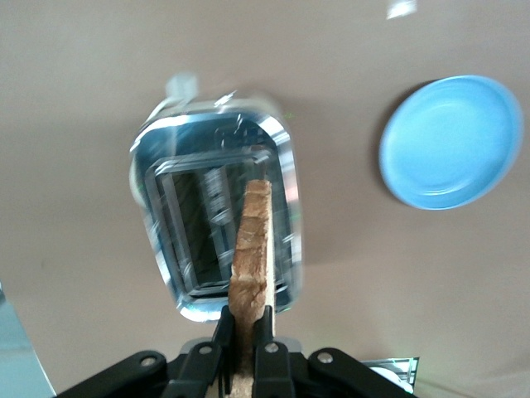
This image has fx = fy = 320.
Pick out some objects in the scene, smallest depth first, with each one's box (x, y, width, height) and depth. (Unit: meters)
1. clear plastic container: [130, 92, 171, 230], 0.301 m
2. blue plate: [379, 75, 144, 135], 0.475 m

